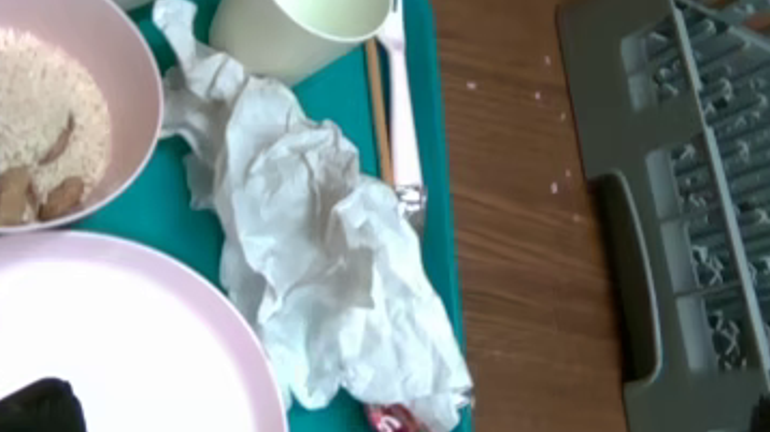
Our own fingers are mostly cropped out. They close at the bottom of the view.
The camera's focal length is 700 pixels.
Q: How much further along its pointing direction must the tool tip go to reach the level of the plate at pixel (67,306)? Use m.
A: 0.164
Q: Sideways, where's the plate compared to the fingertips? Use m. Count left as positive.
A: 0.145
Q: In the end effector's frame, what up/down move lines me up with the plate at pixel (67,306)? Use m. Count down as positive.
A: 0.106
